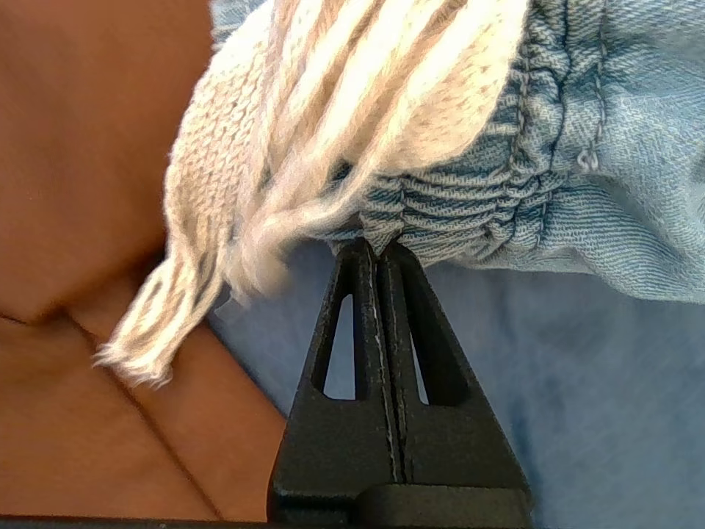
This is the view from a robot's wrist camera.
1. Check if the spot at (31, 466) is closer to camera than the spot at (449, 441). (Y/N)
N.
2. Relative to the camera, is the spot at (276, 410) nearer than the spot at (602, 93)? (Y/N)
N.
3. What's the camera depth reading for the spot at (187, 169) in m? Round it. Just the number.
0.12
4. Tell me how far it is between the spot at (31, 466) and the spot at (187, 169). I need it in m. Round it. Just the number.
0.11
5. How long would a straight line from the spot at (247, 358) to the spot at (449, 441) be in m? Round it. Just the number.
0.10
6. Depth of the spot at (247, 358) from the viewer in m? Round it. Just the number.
0.17
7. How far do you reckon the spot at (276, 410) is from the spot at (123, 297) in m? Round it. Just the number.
0.07
